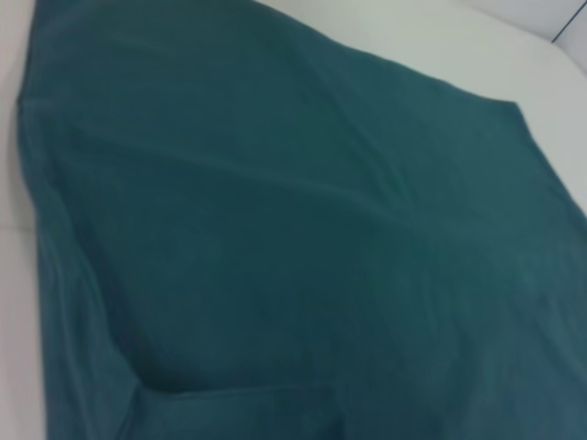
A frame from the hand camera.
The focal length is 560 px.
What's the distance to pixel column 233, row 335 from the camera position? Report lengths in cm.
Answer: 28.3
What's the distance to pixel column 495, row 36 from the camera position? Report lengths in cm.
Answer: 86.4
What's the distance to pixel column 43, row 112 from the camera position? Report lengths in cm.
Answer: 32.7
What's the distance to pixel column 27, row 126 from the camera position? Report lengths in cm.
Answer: 31.5
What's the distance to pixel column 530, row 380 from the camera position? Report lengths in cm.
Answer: 36.0
